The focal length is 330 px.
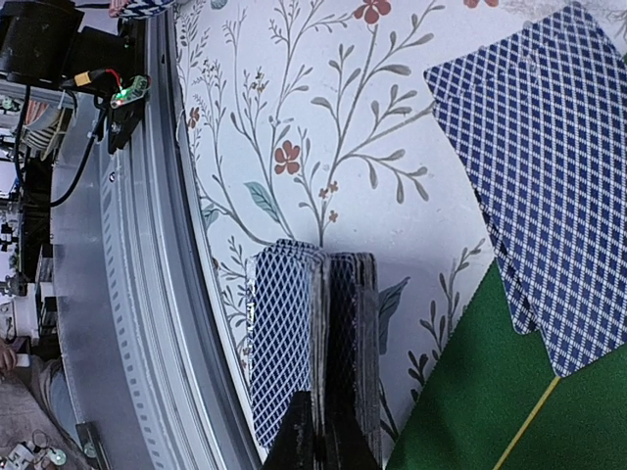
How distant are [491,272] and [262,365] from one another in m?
0.082

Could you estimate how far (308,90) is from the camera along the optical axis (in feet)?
0.446

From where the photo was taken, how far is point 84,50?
22.9 cm

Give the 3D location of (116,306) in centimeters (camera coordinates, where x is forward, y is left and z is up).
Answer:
(25.9, 17.9, -6.7)

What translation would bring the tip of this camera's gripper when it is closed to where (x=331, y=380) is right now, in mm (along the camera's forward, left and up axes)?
(-3, -3, 10)

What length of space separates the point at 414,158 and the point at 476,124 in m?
0.025

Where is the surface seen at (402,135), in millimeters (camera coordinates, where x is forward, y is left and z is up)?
(109, -30, 33)

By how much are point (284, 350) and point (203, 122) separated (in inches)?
5.65

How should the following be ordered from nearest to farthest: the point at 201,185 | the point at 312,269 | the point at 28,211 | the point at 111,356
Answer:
1. the point at 312,269
2. the point at 201,185
3. the point at 111,356
4. the point at 28,211

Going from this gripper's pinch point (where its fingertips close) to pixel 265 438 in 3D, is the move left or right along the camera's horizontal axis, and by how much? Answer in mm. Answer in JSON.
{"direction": "left", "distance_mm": 20}

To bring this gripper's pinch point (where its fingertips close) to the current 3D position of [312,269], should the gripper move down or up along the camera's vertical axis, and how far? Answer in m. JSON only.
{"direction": "up", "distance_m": 0.042}

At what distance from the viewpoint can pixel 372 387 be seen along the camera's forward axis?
0.095 meters

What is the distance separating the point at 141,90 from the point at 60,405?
0.824m

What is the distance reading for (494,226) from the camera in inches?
3.17

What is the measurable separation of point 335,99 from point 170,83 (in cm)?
17.3

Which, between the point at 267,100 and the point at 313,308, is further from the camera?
the point at 267,100

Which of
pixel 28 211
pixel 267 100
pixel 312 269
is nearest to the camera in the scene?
pixel 312 269

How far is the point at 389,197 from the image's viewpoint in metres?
0.111

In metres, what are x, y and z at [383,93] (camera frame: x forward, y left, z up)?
(0.113, -0.025, 0.051)

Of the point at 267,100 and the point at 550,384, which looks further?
the point at 267,100

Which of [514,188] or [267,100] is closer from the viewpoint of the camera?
[514,188]

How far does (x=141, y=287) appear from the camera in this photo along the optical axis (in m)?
0.226

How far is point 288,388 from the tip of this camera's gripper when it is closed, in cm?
1.3

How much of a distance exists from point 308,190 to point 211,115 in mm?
91

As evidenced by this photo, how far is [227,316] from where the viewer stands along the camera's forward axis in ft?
0.525

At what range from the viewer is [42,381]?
63.0 centimetres

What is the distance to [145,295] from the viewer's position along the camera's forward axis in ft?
0.728
